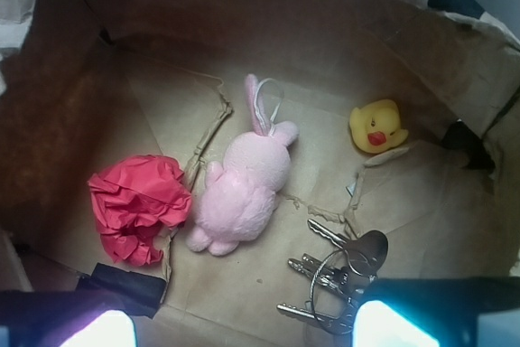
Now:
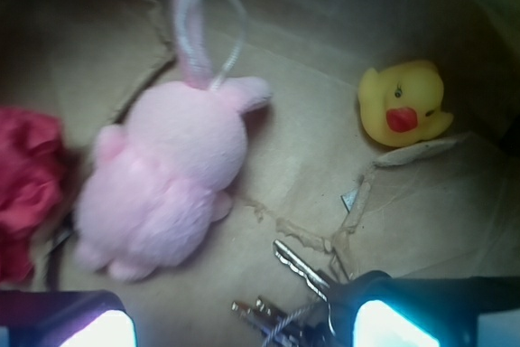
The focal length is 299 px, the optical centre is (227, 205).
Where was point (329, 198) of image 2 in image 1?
[338, 189]
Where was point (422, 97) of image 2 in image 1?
[386, 124]
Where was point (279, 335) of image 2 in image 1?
[319, 276]
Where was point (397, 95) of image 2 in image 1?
[372, 125]
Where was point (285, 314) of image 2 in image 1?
[321, 262]
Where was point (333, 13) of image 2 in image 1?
[329, 74]
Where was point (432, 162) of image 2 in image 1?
[399, 160]
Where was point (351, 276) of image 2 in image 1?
[358, 235]
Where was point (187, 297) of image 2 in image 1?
[257, 261]
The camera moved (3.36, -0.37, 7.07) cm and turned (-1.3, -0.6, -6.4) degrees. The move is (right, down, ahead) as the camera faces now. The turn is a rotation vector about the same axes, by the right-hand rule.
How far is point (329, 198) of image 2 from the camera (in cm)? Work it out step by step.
Same point in image 1: (338, 189)
Lens distortion: small
With the camera's turn undone = (338, 189) rotated by (1.3, 0.6, 6.4) degrees = (343, 195)
Disparity in x = 343 - 329 = 14 px
Pixels from centre = 343 - 227 = 116 px
Depth = (focal length × move right - pixels from centre × move ahead) / disparity = (299 × 3.36 - 116 × 7.07) / 14 = (1004.64 - 820.12) / 14 = 184.52 / 14 = 13.2 cm
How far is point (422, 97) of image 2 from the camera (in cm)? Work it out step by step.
Same point in image 1: (386, 124)
Lens distortion: too large to triangulate
Estimated depth ≈ 9.3 cm
